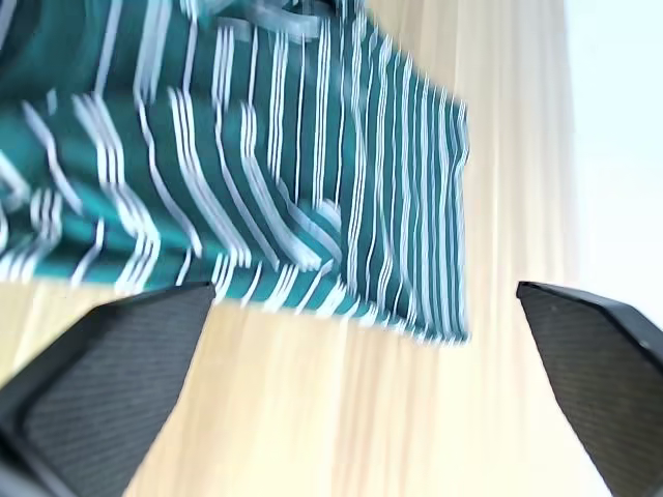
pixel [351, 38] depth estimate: 11.4 inches
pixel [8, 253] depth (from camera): 5.3 inches
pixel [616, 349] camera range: 2.3 inches
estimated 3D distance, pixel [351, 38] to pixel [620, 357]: 12.8 inches
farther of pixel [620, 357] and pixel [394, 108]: pixel [394, 108]
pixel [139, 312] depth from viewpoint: 2.6 inches
